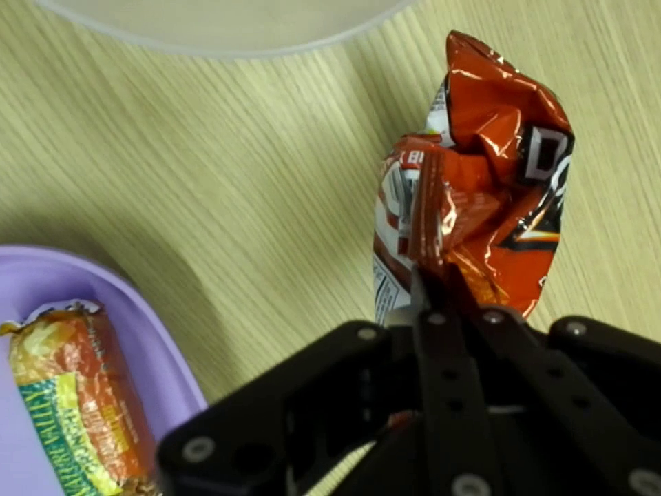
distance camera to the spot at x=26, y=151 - 221 millimetres
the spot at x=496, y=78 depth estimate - 163 millimetres
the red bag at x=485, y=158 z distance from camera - 163 millimetres
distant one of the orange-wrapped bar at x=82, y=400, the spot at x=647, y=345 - The orange-wrapped bar at x=82, y=400
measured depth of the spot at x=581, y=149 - 295 millimetres
